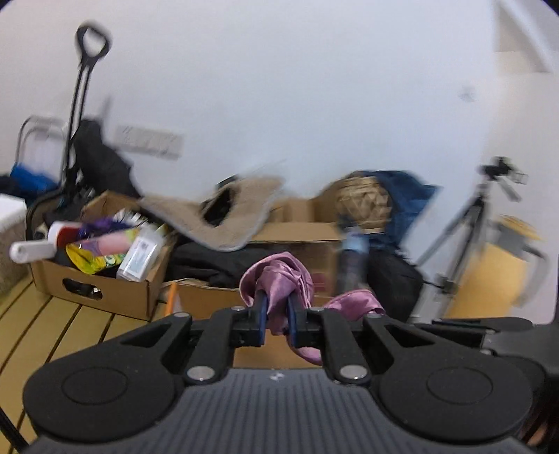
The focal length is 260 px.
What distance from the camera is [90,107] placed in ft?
2.176

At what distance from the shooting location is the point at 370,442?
0.036 meters

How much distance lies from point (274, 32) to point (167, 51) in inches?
14.51

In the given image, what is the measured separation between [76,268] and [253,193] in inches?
16.84

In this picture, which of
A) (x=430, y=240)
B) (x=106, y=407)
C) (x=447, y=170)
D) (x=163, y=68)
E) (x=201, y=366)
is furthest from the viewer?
(x=430, y=240)

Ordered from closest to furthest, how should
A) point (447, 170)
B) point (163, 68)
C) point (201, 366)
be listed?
1. point (201, 366)
2. point (163, 68)
3. point (447, 170)

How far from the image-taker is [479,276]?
373 mm

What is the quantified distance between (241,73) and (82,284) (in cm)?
77.2

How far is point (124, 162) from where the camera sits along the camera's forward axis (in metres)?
0.629

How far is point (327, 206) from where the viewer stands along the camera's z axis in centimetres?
67.5

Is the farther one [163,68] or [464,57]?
[464,57]

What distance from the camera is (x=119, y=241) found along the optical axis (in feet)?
1.226

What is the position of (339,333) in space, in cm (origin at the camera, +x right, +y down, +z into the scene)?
(2.1, 3.4, 8.3)

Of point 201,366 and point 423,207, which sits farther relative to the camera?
point 423,207

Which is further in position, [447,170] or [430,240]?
[430,240]

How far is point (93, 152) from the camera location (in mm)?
541

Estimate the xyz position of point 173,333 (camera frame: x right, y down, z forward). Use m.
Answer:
(-0.036, 0.035, 0.080)

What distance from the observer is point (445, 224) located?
44.35 inches

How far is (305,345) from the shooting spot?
3.80 inches

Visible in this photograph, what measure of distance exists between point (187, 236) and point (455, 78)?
4.329 ft

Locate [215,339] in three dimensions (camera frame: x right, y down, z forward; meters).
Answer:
(-0.021, 0.035, 0.078)

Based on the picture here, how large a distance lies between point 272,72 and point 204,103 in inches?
9.85

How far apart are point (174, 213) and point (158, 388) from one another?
1.608 ft
